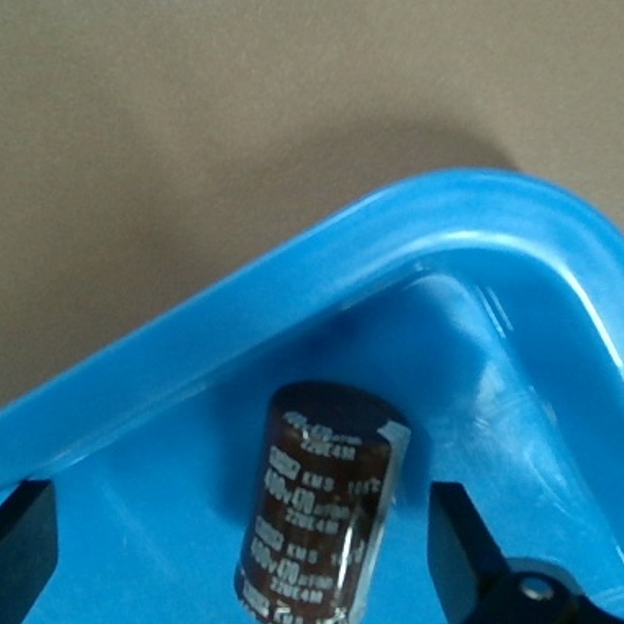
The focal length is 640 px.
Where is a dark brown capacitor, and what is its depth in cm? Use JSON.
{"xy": [318, 534], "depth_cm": 12.7}
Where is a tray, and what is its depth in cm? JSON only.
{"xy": [244, 320], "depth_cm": 11.6}
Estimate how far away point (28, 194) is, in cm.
14.1
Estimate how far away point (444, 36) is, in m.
0.131
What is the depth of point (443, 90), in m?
0.134
